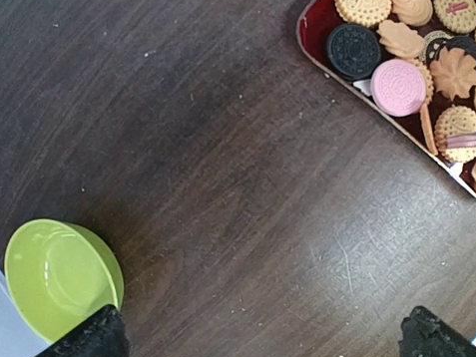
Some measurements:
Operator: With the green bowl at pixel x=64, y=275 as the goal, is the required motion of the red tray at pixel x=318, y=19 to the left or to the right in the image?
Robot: left
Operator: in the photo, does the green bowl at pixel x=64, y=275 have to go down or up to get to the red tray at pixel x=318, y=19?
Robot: up
